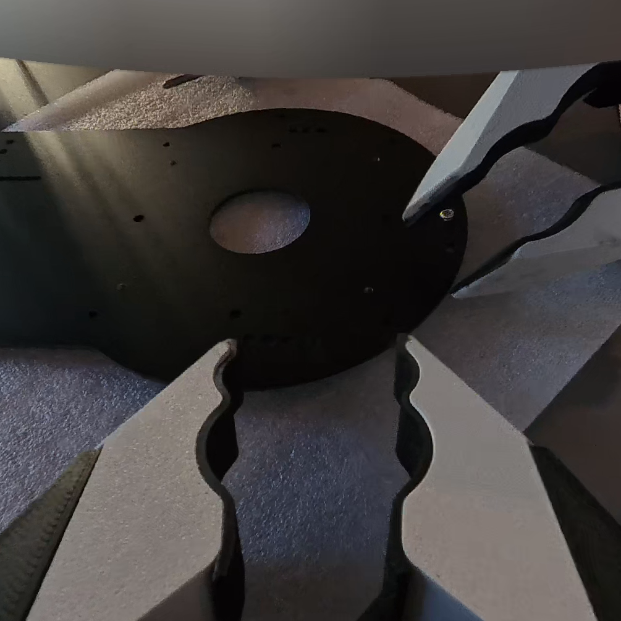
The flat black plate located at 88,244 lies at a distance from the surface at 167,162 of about six centimetres.
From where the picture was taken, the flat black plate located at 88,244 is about twenty-one centimetres away.
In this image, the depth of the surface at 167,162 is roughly twenty-four centimetres.
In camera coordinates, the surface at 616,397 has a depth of fifteen centimetres.
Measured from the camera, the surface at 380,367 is sixteen centimetres away.
